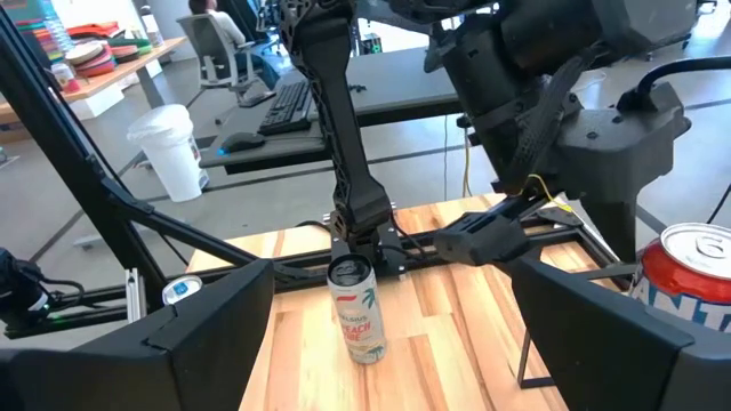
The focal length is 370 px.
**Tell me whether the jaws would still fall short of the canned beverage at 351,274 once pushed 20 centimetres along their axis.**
Yes.

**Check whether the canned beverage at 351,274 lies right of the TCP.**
No.

